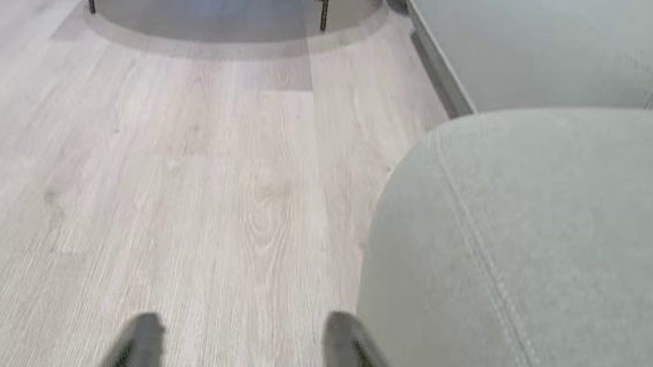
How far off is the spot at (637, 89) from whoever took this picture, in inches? 27.3
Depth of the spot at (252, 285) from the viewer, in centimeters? 80.7
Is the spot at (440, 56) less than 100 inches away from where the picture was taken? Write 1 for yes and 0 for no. 1
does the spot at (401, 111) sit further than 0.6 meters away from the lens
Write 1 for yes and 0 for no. 1
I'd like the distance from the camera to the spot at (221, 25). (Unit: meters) 1.694
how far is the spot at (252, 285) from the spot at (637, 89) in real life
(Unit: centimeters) 52.3
